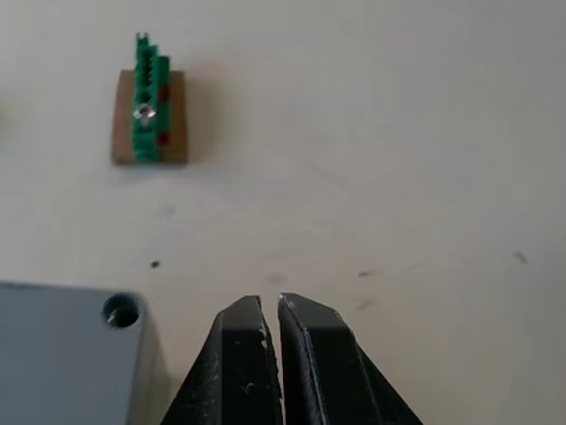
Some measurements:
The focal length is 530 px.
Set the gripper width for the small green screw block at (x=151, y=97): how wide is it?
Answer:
1.3 centimetres
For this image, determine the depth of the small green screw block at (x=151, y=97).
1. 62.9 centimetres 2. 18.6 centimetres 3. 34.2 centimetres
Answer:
2
